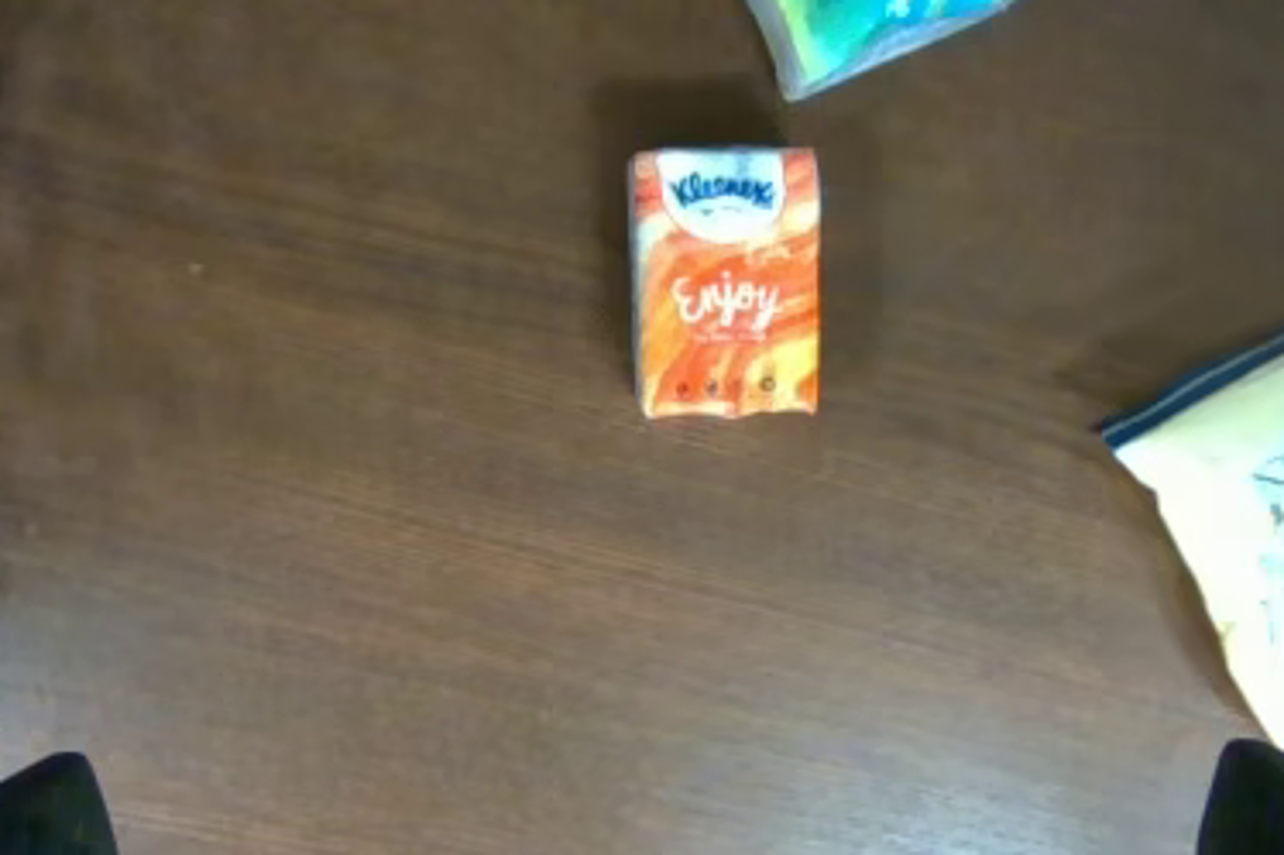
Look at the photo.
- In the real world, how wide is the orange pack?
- 2.0 inches
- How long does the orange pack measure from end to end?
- 2.9 inches
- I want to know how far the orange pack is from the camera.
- 12.1 inches
